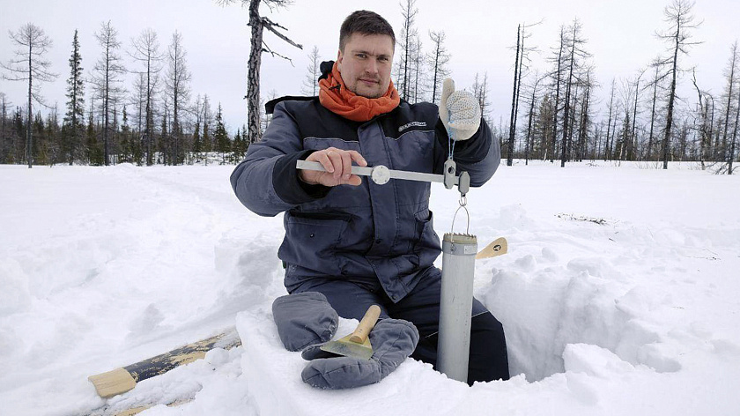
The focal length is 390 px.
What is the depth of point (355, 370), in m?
1.179
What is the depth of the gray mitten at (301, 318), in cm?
150.7
